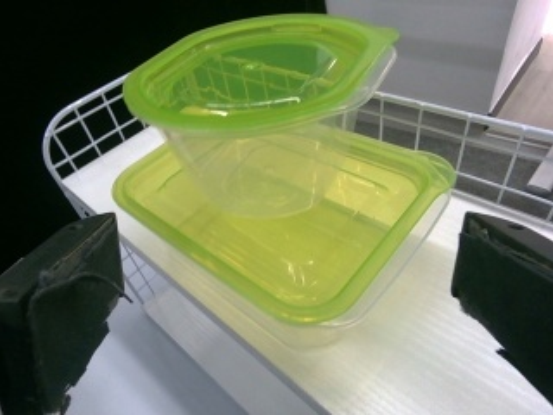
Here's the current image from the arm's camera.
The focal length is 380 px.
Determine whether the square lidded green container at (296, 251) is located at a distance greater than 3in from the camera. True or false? true
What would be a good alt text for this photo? Clear plastic food containers with green lids sit stacked in a white wire basket, between two dark gripper fingers.
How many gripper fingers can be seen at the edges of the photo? Two gripper fingers
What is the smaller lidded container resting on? It is resting on the lid of a larger rectangular container.
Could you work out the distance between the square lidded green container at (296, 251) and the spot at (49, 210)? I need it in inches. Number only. 42.6
